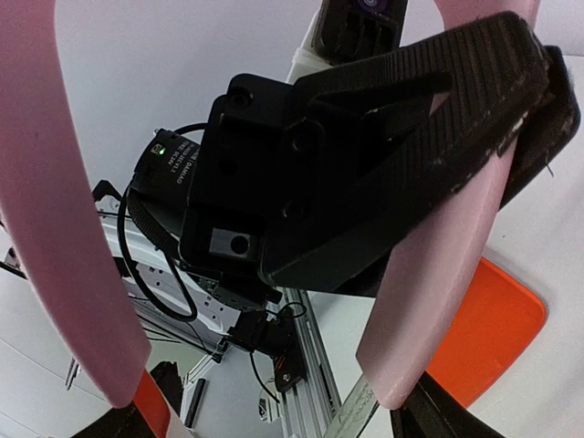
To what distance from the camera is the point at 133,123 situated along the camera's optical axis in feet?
1.831

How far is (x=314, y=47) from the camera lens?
0.390 ft

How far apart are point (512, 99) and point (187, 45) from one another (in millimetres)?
620

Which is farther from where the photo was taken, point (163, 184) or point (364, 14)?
point (163, 184)

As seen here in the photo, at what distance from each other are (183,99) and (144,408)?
23.19 inches

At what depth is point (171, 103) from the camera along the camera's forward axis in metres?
0.556

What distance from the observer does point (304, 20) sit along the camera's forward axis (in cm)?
52.9

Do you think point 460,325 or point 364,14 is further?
point 460,325

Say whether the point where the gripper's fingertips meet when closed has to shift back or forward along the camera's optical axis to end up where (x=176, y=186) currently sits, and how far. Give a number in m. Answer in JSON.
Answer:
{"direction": "forward", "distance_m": 0.073}

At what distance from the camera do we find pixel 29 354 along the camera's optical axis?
109.4 centimetres

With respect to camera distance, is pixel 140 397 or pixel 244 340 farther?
pixel 244 340

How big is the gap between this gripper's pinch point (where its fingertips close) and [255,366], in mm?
606

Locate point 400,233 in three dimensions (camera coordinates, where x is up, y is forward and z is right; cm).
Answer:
(-0.3, 5.7, 2.2)

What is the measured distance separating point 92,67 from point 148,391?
2.156 ft

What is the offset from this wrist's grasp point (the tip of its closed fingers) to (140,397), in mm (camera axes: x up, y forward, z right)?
(6, -27, -37)

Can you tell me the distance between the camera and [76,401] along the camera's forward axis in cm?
126.8

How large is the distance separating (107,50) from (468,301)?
2.446ft

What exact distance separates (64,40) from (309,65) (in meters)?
0.658

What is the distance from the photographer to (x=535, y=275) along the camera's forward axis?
279 mm

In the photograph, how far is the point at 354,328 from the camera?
1.626 feet

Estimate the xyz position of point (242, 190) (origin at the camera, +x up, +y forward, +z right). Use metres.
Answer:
(0.010, 0.103, -0.014)

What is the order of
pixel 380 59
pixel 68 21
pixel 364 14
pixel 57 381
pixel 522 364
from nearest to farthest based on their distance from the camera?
pixel 380 59 < pixel 364 14 < pixel 522 364 < pixel 68 21 < pixel 57 381

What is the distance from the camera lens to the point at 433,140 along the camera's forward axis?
44 mm

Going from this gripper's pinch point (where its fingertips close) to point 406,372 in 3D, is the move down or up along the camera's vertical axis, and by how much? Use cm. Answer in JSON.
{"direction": "up", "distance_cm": 2.0}

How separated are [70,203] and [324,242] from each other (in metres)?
0.050

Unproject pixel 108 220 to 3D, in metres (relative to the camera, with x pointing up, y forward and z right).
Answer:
(-0.001, 0.320, -0.203)

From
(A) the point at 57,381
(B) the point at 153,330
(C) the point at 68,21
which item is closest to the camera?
(C) the point at 68,21
